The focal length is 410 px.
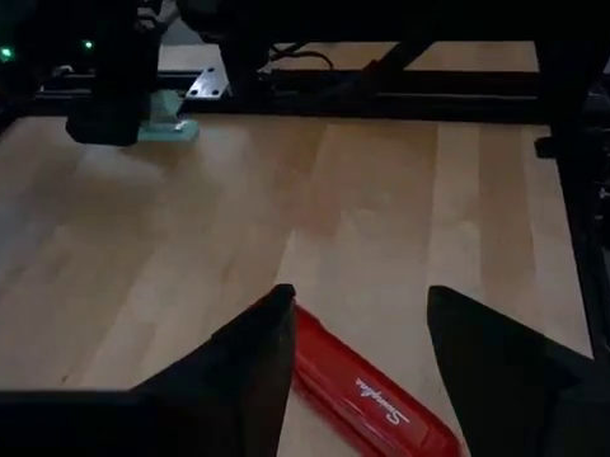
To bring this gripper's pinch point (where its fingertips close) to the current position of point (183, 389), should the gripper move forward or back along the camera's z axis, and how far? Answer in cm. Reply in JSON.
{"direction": "back", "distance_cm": 5.2}

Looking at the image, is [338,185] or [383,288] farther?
[338,185]

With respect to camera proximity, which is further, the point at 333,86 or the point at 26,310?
the point at 333,86

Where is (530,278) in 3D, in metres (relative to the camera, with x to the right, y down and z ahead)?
(0.185, 0.041, 0.327)

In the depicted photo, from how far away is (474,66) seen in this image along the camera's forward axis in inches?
21.05

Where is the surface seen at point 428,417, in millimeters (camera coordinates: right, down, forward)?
(70, 106, 226)

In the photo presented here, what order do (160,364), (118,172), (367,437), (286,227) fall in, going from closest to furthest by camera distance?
1. (367,437)
2. (160,364)
3. (286,227)
4. (118,172)

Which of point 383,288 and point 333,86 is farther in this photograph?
point 333,86

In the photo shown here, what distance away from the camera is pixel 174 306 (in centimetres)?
36.6

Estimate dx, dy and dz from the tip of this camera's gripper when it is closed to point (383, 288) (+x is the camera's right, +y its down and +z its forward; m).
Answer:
(0.051, 0.031, 0.235)

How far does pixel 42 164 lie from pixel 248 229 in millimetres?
324

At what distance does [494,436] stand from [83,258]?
436 millimetres

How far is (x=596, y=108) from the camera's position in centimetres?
41.1

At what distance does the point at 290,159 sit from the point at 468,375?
16.12 inches

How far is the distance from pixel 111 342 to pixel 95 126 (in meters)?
0.196

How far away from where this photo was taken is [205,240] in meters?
0.412

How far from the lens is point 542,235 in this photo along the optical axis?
0.352 m

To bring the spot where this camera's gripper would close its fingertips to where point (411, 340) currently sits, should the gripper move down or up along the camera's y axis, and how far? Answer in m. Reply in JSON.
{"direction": "down", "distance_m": 0.066}

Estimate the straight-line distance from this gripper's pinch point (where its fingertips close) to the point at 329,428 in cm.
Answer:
20.6

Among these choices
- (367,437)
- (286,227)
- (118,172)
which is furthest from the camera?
(118,172)

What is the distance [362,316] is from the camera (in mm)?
330

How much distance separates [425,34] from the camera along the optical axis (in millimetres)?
440

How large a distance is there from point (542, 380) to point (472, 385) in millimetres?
23

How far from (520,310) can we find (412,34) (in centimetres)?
31.1

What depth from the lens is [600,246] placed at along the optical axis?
13.18 inches

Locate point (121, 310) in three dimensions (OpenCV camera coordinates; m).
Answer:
(-0.164, 0.073, 0.372)

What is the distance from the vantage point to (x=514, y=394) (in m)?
0.066
